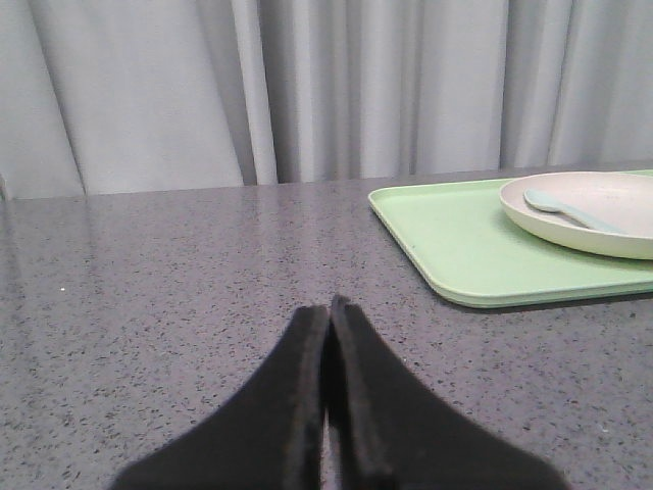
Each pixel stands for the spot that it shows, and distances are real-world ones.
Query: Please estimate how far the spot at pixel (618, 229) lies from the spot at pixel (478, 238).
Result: Approximately 4.4 inches.
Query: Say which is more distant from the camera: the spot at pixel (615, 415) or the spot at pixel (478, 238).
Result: The spot at pixel (478, 238) sits farther back.
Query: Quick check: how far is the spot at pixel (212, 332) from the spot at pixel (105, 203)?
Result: My estimate is 13.8 inches.
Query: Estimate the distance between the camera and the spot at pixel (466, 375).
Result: Its depth is about 10.4 inches.
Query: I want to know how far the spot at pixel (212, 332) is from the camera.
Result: Its depth is about 12.3 inches.
